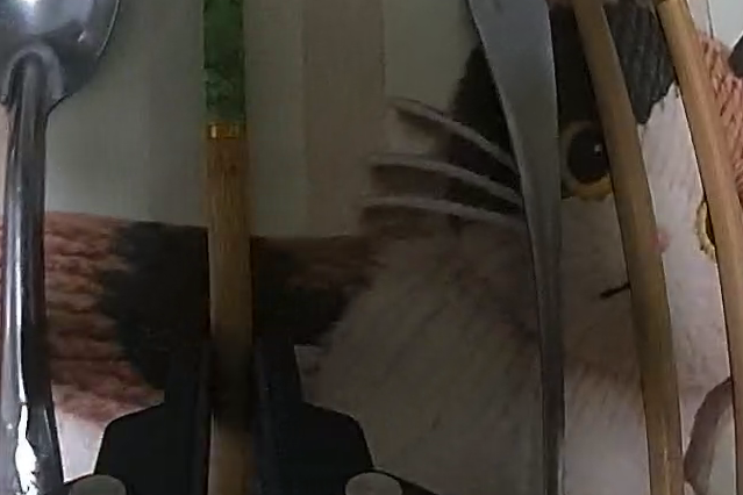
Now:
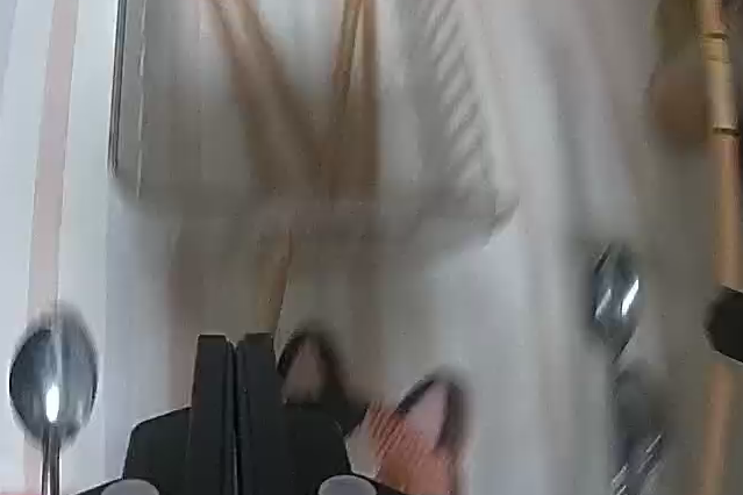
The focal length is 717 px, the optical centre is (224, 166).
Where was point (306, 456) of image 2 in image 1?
on the gripper
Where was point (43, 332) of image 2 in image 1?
out of view
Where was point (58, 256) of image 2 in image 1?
out of view
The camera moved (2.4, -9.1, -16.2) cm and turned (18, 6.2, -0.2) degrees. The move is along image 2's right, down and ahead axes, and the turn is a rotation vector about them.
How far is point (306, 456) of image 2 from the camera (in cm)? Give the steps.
In image 1: it moves with the camera, so can't triangulate
Estimated depth ≈ 8.7 cm
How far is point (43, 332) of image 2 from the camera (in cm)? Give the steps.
In image 1: out of view, so can't triangulate
Estimated depth ≈ 29.2 cm
